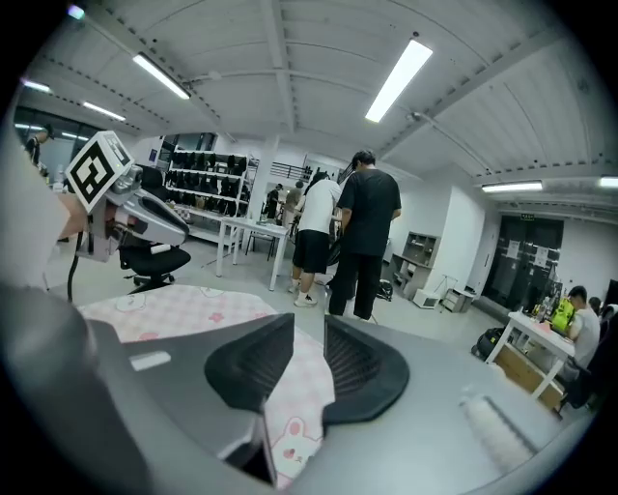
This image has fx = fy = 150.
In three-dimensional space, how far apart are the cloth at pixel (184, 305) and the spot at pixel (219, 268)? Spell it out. One hundred sixty-seven centimetres
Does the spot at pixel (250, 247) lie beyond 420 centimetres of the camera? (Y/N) N
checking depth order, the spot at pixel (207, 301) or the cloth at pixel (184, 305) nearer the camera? The cloth at pixel (184, 305)
